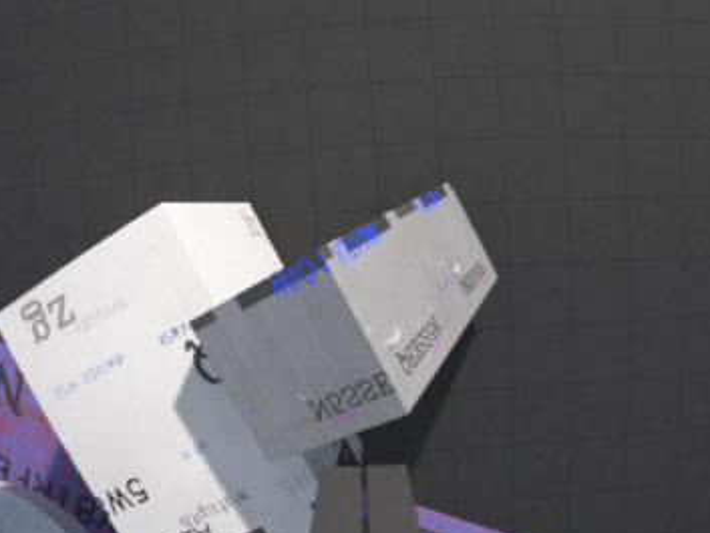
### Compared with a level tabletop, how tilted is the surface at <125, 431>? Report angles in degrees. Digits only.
0

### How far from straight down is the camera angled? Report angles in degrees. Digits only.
7

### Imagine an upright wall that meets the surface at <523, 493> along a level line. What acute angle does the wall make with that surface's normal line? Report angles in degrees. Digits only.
0

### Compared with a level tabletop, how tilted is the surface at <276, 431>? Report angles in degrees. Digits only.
19

